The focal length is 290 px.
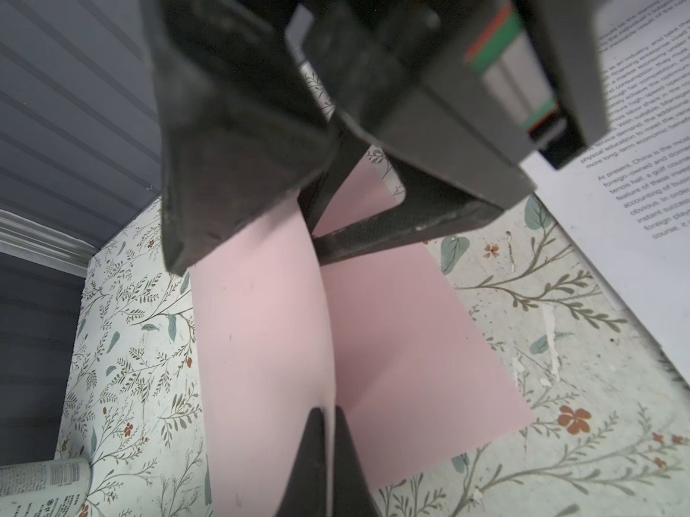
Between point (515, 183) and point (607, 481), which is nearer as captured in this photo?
point (515, 183)

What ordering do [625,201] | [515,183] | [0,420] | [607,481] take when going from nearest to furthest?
[515,183], [607,481], [625,201], [0,420]

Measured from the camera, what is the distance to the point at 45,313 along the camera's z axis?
1.530 feet

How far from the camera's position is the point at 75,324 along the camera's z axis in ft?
1.639

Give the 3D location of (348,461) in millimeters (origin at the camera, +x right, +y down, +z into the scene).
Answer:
(1, 46, 71)

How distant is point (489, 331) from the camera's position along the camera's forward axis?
198 mm

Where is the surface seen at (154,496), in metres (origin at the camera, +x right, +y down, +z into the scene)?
(-0.186, 0.216, 0.269)

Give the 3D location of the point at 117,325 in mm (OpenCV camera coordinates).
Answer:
(-334, 92, 402)

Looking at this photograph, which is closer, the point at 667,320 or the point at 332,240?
the point at 332,240

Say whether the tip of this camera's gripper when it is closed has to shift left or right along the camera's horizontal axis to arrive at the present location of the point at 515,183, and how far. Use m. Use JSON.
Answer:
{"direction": "right", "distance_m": 0.048}

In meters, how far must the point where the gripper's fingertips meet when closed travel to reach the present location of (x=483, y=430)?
0.133

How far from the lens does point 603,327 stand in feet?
0.572

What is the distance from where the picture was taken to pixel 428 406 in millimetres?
197

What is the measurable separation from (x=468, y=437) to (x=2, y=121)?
25.47 inches

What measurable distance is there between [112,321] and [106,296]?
0.062m

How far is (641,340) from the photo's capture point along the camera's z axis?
0.546ft

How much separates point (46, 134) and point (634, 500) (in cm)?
69.5

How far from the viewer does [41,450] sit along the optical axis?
0.383 metres

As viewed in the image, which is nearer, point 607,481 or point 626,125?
point 607,481

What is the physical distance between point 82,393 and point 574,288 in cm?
56.9

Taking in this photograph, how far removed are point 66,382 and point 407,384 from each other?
0.569m

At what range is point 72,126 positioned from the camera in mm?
406

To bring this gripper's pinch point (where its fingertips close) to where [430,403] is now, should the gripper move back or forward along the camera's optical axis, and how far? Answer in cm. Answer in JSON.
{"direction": "forward", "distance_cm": 10.4}

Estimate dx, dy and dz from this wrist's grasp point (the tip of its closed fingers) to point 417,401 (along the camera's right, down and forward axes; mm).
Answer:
(56, 40, 107)

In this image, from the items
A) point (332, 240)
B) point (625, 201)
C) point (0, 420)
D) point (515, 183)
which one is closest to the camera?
point (515, 183)

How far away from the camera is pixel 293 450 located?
12.0cm

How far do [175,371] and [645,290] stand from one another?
0.399 metres
